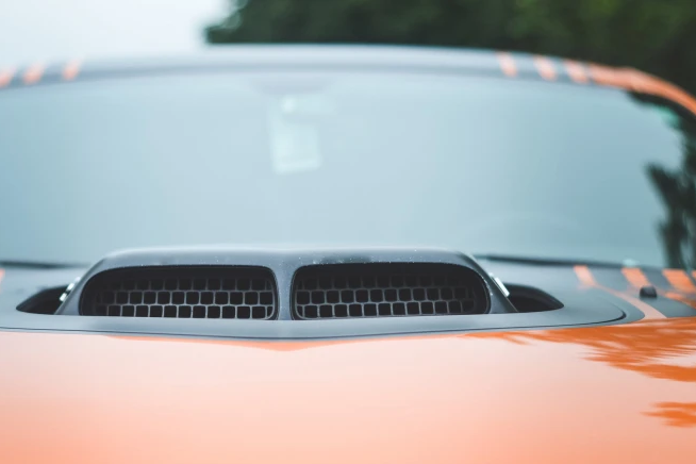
Out of the windshield wiper @ column 553, row 260 and the vent grille @ column 182, row 293, which one is the farther away? Reply in plain English.
Answer: Between the windshield wiper @ column 553, row 260 and the vent grille @ column 182, row 293, the one lying at greater depth is the windshield wiper.
Sanity check: how long is the vent grille @ column 182, row 293 really? Reply in plain English.
Answer: The longest visible dimension of the vent grille @ column 182, row 293 is 0.26 m.
